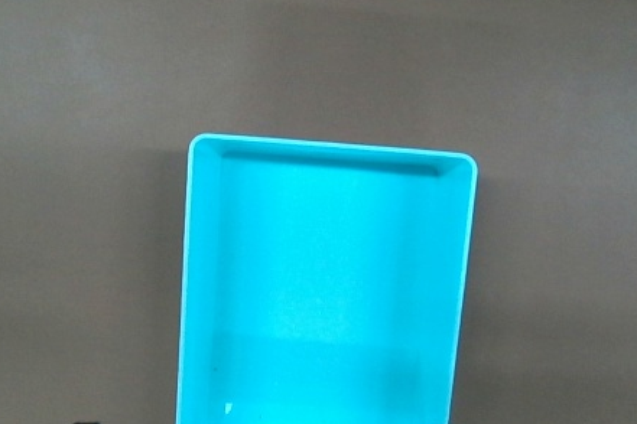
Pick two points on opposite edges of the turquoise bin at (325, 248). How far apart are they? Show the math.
True span ≈ 24.5 cm
Edges: (182, 310), (459, 332)
Span in pixels = √((459 - 182)² + (332 - 310)²) = 278 px
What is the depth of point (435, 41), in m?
0.552
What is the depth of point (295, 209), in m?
0.574
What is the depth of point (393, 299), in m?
0.583
